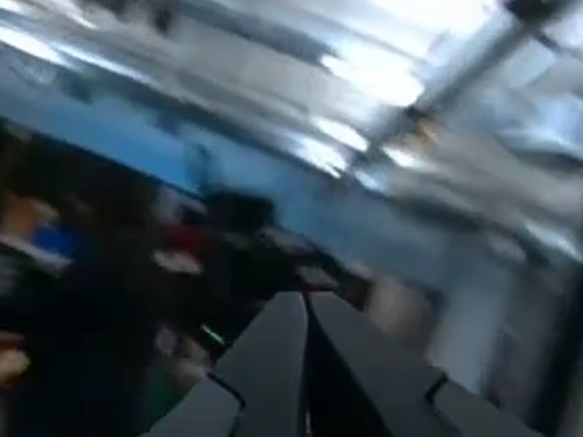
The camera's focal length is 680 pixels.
Give me the depth of the surface at (15, 96).
A) 2.88 metres
B) 1.75 metres
C) 7.85 metres
D) 4.76 metres
Answer:
D
In this photo, does the surface at (67, 111) lie less than 8 metres from the point the shot was taken from?
A) No
B) Yes
Answer:
B
The surface at (421, 15) is how far from the camera?
A) 6.61 metres
B) 3.56 metres
C) 12.27 metres
Answer:
B
Quick one: depth of the surface at (575, 188)?
A) 4.54 metres
B) 3.11 metres
C) 1.46 metres
D) 2.14 metres
Answer:
A
